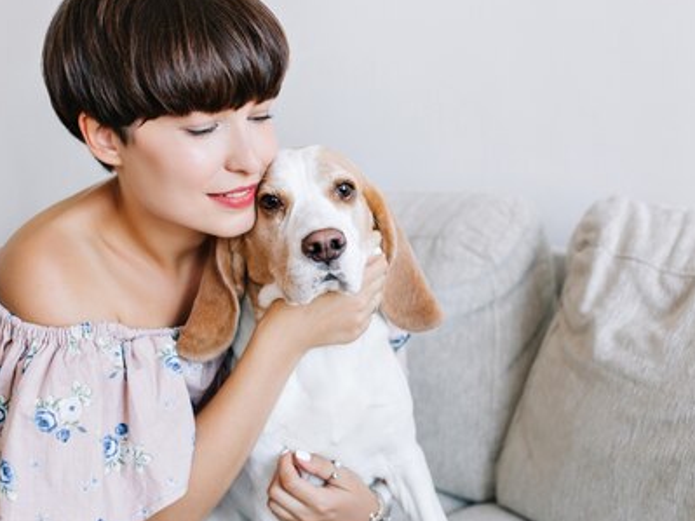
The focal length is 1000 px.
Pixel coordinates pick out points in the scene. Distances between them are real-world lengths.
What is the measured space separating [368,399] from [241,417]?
7.3 inches

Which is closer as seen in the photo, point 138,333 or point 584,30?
point 138,333

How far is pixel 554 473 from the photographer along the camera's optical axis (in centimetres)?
155

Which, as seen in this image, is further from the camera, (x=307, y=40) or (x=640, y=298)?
(x=307, y=40)

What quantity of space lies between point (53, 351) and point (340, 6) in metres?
1.16

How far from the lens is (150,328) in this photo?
1370mm

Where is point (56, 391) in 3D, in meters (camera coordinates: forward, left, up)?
(1.26, 0.37, -0.17)

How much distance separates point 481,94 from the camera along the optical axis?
1992mm

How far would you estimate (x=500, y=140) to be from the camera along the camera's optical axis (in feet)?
6.53

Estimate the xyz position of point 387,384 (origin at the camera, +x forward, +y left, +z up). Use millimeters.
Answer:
(1389, -55, -170)

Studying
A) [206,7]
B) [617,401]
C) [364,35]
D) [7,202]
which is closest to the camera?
[206,7]

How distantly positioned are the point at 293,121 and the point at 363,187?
0.99 meters

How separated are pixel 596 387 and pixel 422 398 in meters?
0.33

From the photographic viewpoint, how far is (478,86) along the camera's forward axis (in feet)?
6.53

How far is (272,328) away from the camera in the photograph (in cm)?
131

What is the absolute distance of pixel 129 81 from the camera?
1.18 metres

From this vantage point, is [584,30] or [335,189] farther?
[584,30]

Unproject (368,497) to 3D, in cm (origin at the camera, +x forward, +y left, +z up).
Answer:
(140, -3, -33)

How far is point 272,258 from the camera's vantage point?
1.31m

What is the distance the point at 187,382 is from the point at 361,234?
1.04ft

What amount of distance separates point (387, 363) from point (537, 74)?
0.76 metres

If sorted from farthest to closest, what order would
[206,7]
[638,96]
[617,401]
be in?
[638,96] > [617,401] > [206,7]

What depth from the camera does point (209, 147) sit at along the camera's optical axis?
123cm
